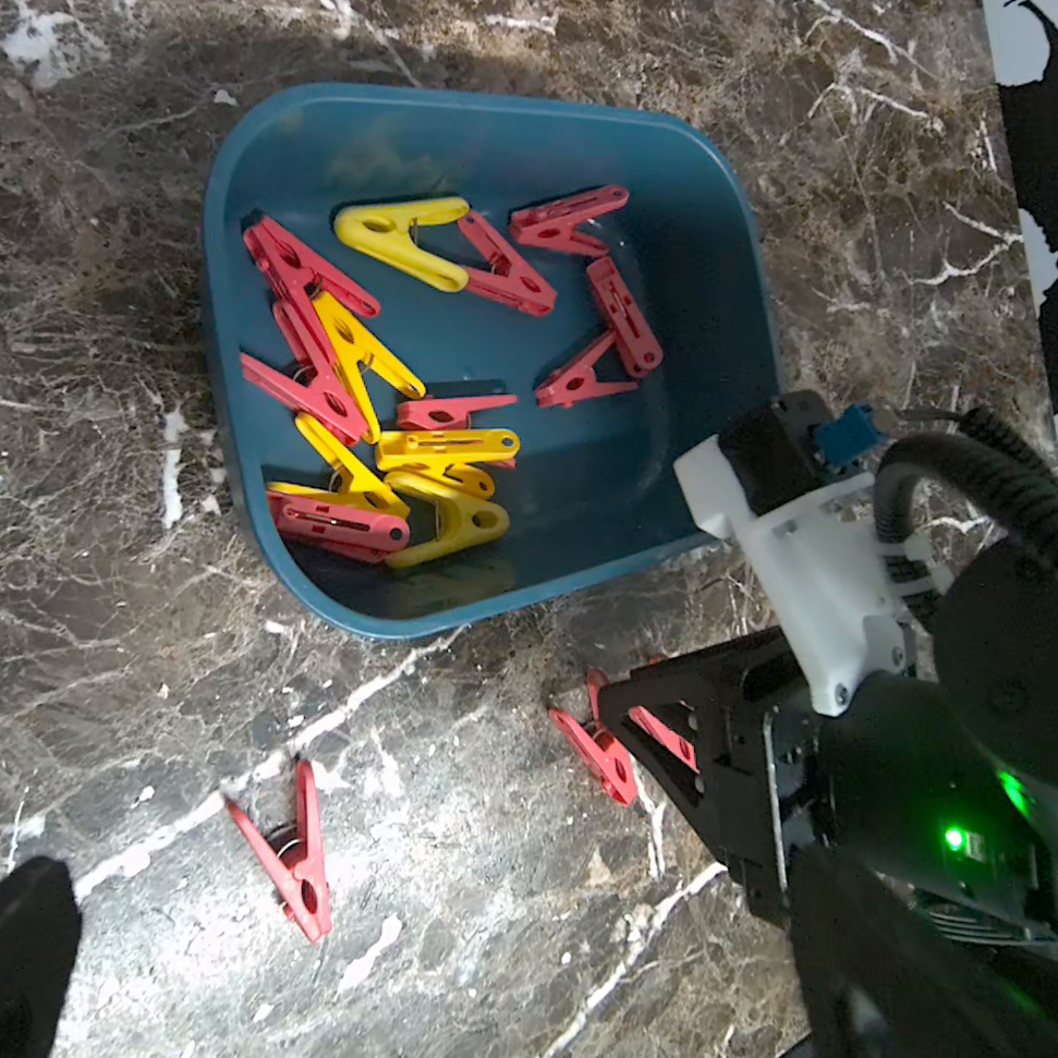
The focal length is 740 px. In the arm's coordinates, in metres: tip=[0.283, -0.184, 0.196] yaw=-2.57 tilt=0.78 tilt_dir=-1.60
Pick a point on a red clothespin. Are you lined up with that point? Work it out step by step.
Red clothespin: at (292, 865)
Spot straight below the gripper: (165, 700)
Error right in the image ≈ 0.044 m
Error up in the image ≈ -0.054 m
Image right, in the arm's axes = (cos(yaw), sin(yaw)) = (cos(-2.57), sin(-2.57)) = (-0.841, -0.541)
Image up, in the arm's axes = (-sin(yaw), cos(yaw)) = (0.541, -0.841)
Move = error right · image right + error up · image up = 0.044 · (-0.841, -0.541) + (-0.054) · (0.541, -0.841) = (-0.066, 0.022) m
Target = tip + move = (0.283, -0.184) + (-0.066, 0.022) = (0.217, -0.162) m
Distance to move = √((-0.066)² + 0.022²) = 0.070 m
Lined up (within 0.02 m)? 0.070 ≥ 0.02, so no
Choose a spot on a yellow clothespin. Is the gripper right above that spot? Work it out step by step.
Yellow clothespin: at (372, 230)
Spot straight below the gripper: (165, 700)
Error right in the image ≈ 0.070 m
Error up in the image ≈ 0.169 m
Image right, in the arm's axes = (cos(yaw), sin(yaw)) = (cos(-2.57), sin(-2.57)) = (-0.841, -0.541)
Image up, in the arm's axes = (-sin(yaw), cos(yaw)) = (0.541, -0.841)
Move = error right · image right + error up · image up = 0.070 · (-0.841, -0.541) + 0.169 · (0.541, -0.841) = (0.033, -0.180) m
Target = tip + move = (0.283, -0.184) + (0.033, -0.180) = (0.316, -0.364) m
Distance to move = √(0.033² + (-0.180)²) = 0.183 m
Lined up (within 0.02 m)? 0.183 ≥ 0.02, so no
